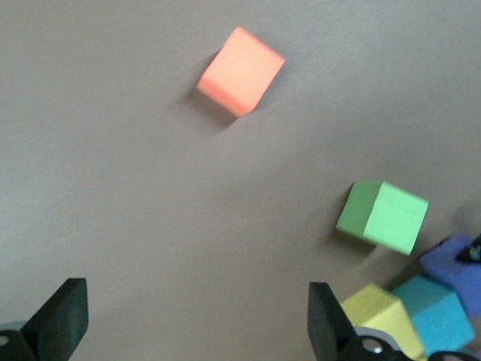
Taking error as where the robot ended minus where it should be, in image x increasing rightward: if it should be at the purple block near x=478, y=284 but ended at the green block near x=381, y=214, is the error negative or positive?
Negative.
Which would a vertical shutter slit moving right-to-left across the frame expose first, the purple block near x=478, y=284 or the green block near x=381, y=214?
The purple block.
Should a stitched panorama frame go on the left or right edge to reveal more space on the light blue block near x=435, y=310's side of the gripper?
Right.
